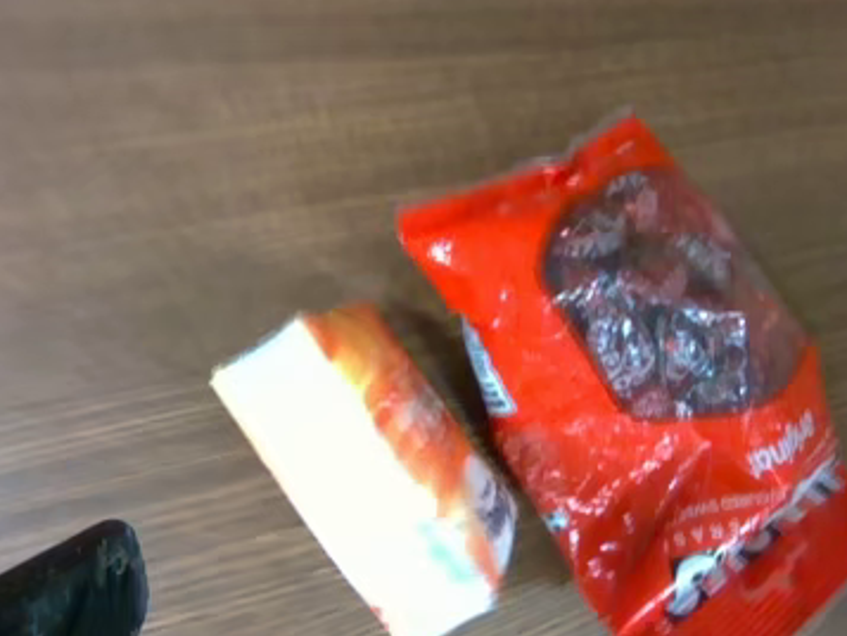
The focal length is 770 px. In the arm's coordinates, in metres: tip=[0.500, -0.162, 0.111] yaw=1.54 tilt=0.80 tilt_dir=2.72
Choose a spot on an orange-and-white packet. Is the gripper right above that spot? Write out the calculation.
Orange-and-white packet: pixel (404, 501)
Where the gripper would land: (386, 541)
Offset right in the picture ≈ 0.003 m
Offset up in the picture ≈ 0.008 m
Picture right, in the arm's axes = (cos(yaw), sin(yaw)) = (cos(1.54), sin(1.54)) = (0.031, 1.000)
Picture up, in the arm's axes = (-sin(yaw), cos(yaw)) = (-1.000, 0.031)
Move = offset right * picture right + offset up * picture up = 0.003 * (0.031, 1.000) + 0.008 * (-1.000, 0.031) = (-0.008, 0.003) m
New position = tip + move = (0.500, -0.162) + (-0.008, 0.003) = (0.492, -0.159) m
Distance to move = sqrt((-0.008)^2 + 0.003^2) = 0.009 m
Lined up (within 0.02 m)? 0.009 < 0.02, so yes
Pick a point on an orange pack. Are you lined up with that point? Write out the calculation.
Orange pack: pixel (641, 347)
Where the gripper would land: (386, 541)
Offset right in the picture ≈ 0.068 m
Offset up in the picture ≈ 0.048 m
Picture right, in the arm's axes = (cos(yaw), sin(yaw)) = (cos(1.54), sin(1.54)) = (0.031, 1.000)
Picture up, in the arm's axes = (-sin(yaw), cos(yaw)) = (-1.000, 0.031)
Move = offset right * picture right + offset up * picture up = 0.068 * (0.031, 1.000) + 0.048 * (-1.000, 0.031) = (-0.046, 0.069) m
New position = tip + move = (0.500, -0.162) + (-0.046, 0.069) = (0.454, -0.093) m
Distance to move = sqrt((-0.046)^2 + 0.069^2) = 0.083 m
Lined up (within 0.02 m)? 0.083 >= 0.02, so no
